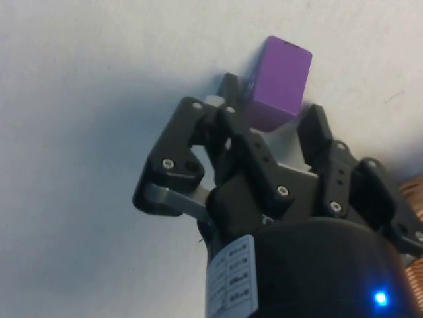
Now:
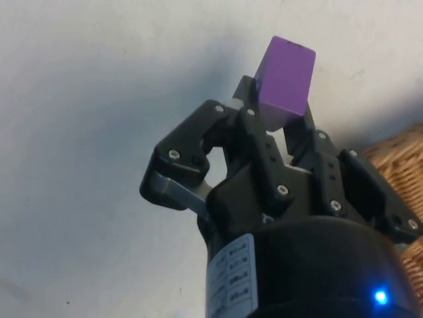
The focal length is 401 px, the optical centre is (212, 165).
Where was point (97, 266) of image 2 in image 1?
[81, 306]
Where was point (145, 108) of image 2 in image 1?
[134, 133]
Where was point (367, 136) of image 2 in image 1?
[404, 168]
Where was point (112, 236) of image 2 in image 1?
[98, 275]
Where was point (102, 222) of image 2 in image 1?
[86, 260]
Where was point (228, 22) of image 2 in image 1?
[238, 31]
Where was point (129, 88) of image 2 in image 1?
[114, 110]
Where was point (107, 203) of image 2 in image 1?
[90, 240]
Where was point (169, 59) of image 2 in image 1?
[163, 77]
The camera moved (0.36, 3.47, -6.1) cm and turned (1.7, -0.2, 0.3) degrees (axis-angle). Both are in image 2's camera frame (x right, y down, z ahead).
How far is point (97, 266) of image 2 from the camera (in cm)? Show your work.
In image 1: (81, 306)
Lens distortion: small
With the camera's turn undone = (81, 306) rotated by (-1.7, 0.2, -0.3) degrees = (82, 320)
Disparity in y = 320 - 266 = 54 px
Pixels from centre = 320 - 165 = 155 px
Depth = (focal length · move down - pixels from centre · move ahead) / disparity = (401 · 3.47 - 155 · (-6.1)) / 54 = (1391.47 - (-945.5)) / 54 = 2336.97 / 54 = 43.3 cm
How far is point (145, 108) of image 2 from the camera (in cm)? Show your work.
In image 1: (134, 133)
Lens distortion: small
With the camera's turn undone = (134, 133) rotated by (-1.7, 0.2, -0.3) degrees = (135, 145)
Disparity in y = 145 - 108 = 37 px
Pixels from centre = 145 - 165 = -20 px
Depth = (focal length · move down - pixels from centre · move ahead) / disparity = (401 · 3.47 - (-20) · (-6.1)) / 37 = (1391.47 - 122) / 37 = 1269.47 / 37 = 34.3 cm
